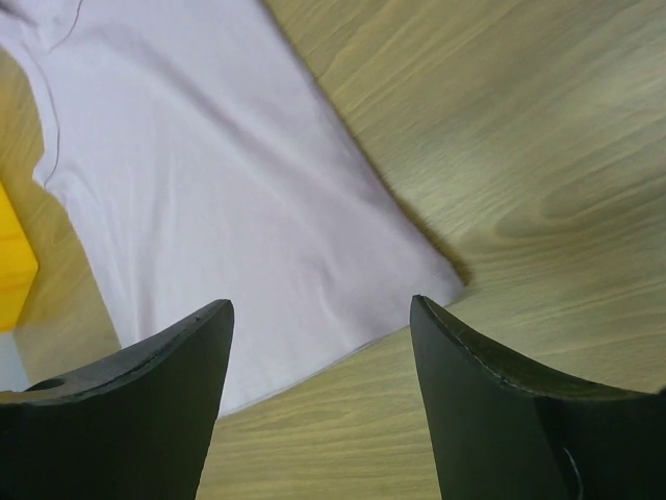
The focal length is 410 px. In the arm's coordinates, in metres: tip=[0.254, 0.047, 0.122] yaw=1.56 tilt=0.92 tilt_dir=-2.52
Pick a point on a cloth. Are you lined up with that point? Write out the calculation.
Cloth: pixel (202, 167)
Where the gripper would land, going straight down: (434, 262)
Error right in the picture ≈ -0.196 m
Error up in the picture ≈ 0.056 m
Picture right, in the arm's axes = (cos(yaw), sin(yaw)) = (cos(1.56), sin(1.56)) = (0.011, 1.000)
Picture up, in the arm's axes = (-sin(yaw), cos(yaw)) = (-1.000, 0.011)
Move = error right × picture right + error up × picture up = -0.196 × (0.011, 1.000) + 0.056 × (-1.000, 0.011) = (-0.058, -0.195) m
New position = tip + move = (0.254, 0.047) + (-0.058, -0.195) = (0.196, -0.148) m
Length of the move = √((-0.058)² + (-0.195)²) = 0.203 m
Lined up (within 0.02 m)? 0.203 ≥ 0.02, so no
